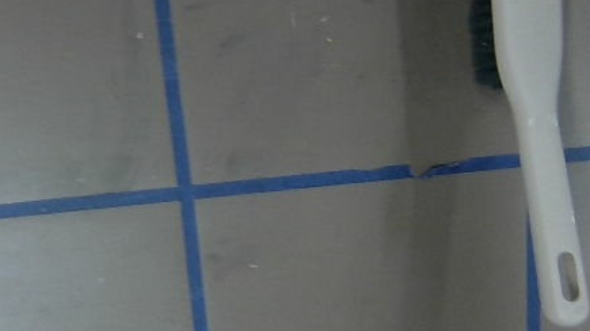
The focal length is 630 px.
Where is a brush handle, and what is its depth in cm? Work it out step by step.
Position in the image: (554, 236)
Edge pixels: (538, 115), (568, 325)
Apparent span = √((568 − 538)² + (325 − 115)²) = 212 px
Real span ≈ 12.0 cm
Distance from the camera = focal length × real span / apparent span = 630 × 12.0 / 212 = 35.7 cm
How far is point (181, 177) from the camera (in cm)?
41.9
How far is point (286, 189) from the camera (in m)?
0.424
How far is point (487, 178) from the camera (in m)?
0.428
